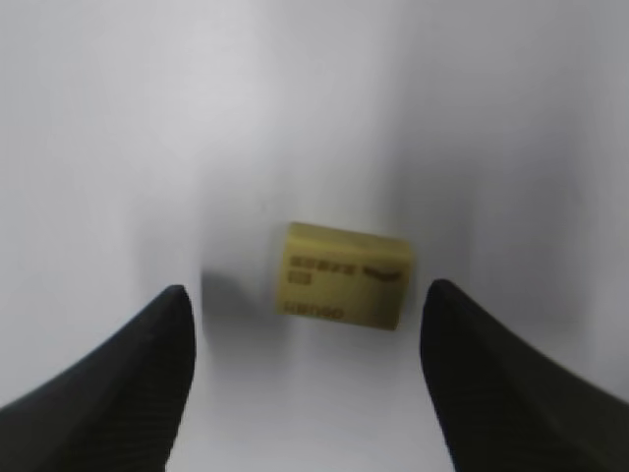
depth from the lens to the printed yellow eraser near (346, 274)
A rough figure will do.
11 centimetres.
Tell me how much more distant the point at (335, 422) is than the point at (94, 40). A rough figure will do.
3 centimetres.
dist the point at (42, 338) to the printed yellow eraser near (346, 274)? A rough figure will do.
8 centimetres.
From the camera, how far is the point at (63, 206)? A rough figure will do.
12 centimetres.
